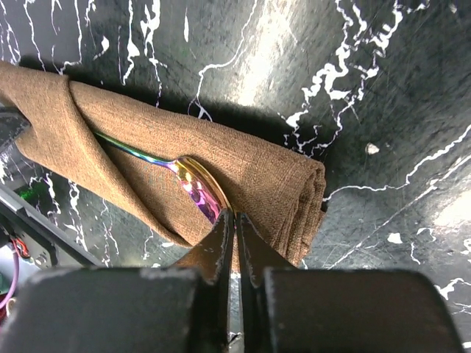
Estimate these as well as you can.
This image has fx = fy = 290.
fingertips—the cloth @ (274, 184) distance, in cm? Round it. -> 3 centimetres
